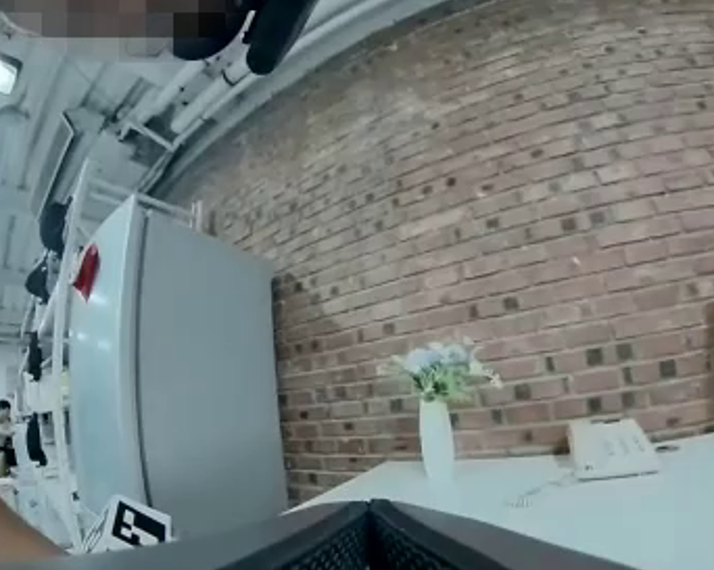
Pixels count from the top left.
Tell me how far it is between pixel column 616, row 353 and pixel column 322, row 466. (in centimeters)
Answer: It comes to 98.7 centimeters.
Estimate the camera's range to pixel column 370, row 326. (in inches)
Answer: 40.2 inches, roughly.
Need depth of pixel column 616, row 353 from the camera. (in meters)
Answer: Roughly 0.629 meters from the viewpoint.
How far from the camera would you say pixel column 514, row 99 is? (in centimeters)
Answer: 94.4 centimeters or so.
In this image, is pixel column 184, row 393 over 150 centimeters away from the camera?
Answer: Nope
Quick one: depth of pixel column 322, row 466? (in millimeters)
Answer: Looks like 989 millimeters.
